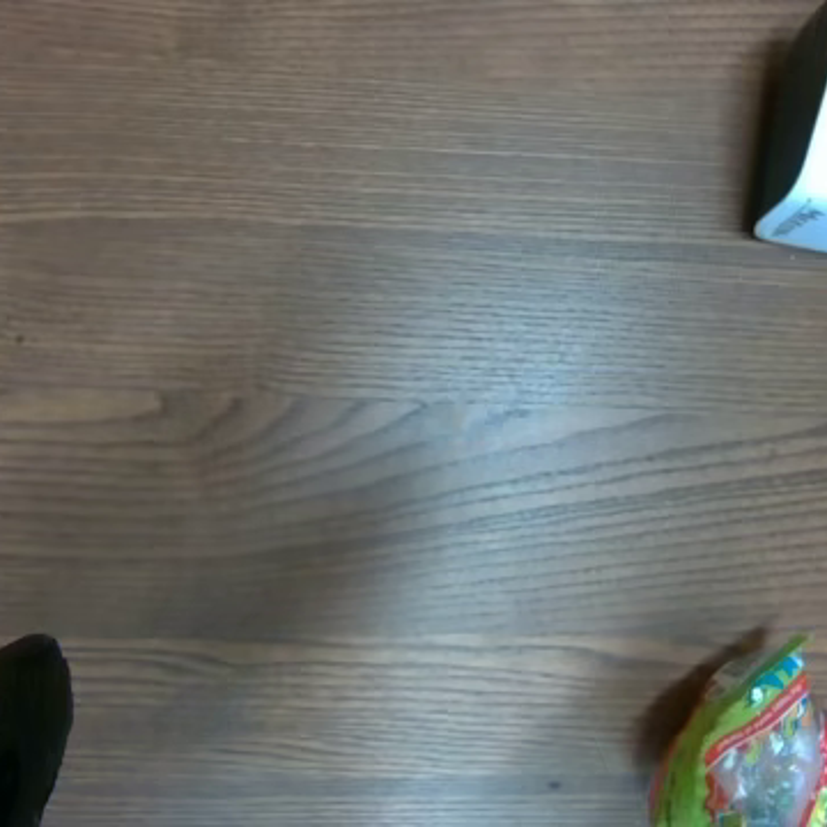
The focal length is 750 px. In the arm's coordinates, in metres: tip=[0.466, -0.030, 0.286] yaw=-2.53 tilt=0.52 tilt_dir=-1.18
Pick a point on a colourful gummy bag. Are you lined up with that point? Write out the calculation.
Colourful gummy bag: pixel (756, 770)
Where the gripper would land: (377, 508)
Offset right in the image ≈ 0.181 m
Offset up in the image ≈ -0.121 m
Image right, in the arm's axes = (cos(yaw), sin(yaw)) = (cos(-2.53), sin(-2.53)) = (-0.819, -0.574)
Image up, in the arm's axes = (-sin(yaw), cos(yaw)) = (0.574, -0.819)
Move = offset right · image right + offset up · image up = 0.181 · (-0.819, -0.574) + (-0.121) · (0.574, -0.819) = (-0.218, -0.005) m
Goal = tip + move = (0.466, -0.030) + (-0.218, -0.005) = (0.248, -0.035) m
Length of the move = √((-0.218)² + (-0.005)²) = 0.218 m
Lined up (within 0.02 m)? 0.218 ≥ 0.02, so no
